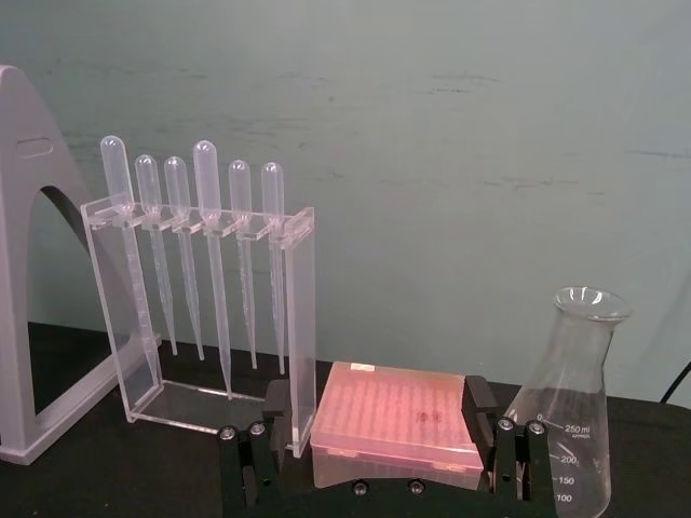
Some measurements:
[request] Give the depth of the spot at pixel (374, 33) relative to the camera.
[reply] It's about 58 cm away.
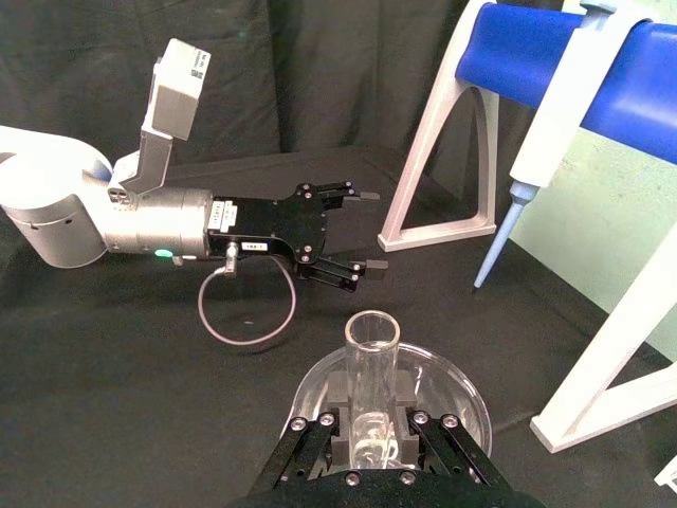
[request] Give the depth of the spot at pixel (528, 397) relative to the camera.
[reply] It's about 35 cm away.
